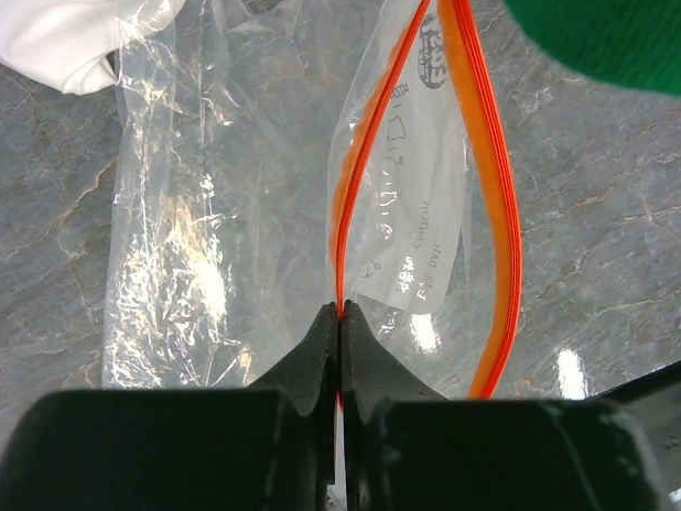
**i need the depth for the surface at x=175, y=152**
0.257 m.

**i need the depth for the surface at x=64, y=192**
0.251 m.

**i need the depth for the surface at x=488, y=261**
0.309 m.

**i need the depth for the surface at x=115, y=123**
0.248 m.

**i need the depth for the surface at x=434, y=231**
0.295 m.

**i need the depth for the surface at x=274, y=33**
0.252 m.

